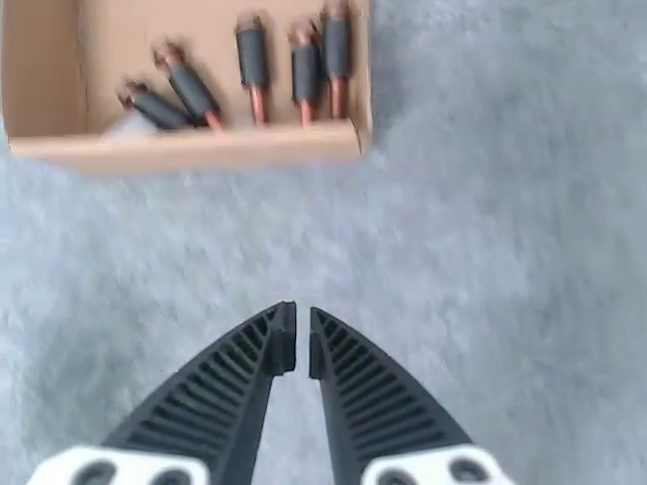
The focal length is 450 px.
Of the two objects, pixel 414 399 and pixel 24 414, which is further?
pixel 24 414

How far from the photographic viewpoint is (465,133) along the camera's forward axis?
28.4 cm

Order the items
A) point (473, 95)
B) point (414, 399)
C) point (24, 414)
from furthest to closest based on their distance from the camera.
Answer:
point (24, 414)
point (473, 95)
point (414, 399)

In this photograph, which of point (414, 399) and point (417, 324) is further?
point (417, 324)

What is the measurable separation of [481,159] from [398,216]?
0.203ft

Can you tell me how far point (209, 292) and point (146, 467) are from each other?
22.9 cm

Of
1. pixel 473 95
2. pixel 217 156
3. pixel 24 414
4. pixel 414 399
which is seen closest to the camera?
pixel 414 399

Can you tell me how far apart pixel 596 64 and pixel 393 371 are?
0.266 m

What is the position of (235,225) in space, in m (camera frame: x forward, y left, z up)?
(0.297, 0.064, 0.011)

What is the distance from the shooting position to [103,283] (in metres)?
0.305

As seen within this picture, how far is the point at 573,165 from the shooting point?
0.911ft

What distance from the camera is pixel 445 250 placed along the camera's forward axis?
0.931 feet

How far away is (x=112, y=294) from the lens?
0.997ft

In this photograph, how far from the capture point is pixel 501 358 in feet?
0.918

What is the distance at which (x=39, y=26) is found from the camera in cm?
27.4

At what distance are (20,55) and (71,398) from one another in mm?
217

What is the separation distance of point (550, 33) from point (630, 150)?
8.6 cm

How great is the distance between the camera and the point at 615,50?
278 millimetres

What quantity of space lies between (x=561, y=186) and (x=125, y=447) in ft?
0.898

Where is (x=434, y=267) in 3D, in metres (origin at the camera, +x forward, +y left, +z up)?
(0.284, -0.063, -0.015)

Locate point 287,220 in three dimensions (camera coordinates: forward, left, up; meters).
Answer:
(0.294, 0.029, 0.014)

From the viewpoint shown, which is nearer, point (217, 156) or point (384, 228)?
point (217, 156)

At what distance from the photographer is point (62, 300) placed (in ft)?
1.008
